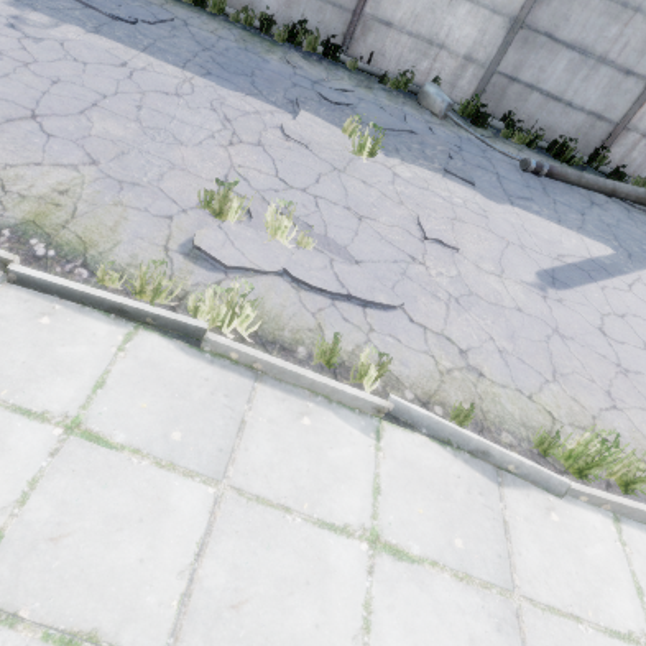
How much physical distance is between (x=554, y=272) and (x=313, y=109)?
4.29m

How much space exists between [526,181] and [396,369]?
20.9ft

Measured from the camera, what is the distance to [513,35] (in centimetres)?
1046

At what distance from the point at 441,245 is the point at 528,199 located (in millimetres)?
3172

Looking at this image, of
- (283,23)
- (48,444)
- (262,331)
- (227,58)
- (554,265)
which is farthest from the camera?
(283,23)

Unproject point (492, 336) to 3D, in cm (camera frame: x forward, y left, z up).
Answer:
(558, -172, -11)

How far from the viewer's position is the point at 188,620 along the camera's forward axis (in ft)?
8.93

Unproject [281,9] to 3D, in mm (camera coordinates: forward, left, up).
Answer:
(10640, 890, 6651)

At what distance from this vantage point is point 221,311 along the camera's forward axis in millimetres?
4063

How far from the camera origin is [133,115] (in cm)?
609

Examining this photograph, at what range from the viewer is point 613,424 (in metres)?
5.28

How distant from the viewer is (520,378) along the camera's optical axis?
524 cm

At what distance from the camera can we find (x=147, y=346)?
149 inches

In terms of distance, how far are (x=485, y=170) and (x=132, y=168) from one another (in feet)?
20.5

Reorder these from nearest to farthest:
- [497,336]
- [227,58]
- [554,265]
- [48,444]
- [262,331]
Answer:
[48,444] < [262,331] < [497,336] < [554,265] < [227,58]

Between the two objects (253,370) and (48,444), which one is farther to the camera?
(253,370)

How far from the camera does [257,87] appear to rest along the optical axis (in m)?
8.14

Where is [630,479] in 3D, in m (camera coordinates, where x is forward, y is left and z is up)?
(4.61, -2.50, -1.26)

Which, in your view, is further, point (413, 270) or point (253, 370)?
point (413, 270)

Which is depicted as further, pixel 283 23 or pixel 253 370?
pixel 283 23

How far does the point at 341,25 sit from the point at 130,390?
10021mm

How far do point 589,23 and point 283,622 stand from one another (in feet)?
38.5

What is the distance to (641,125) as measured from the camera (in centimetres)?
1135
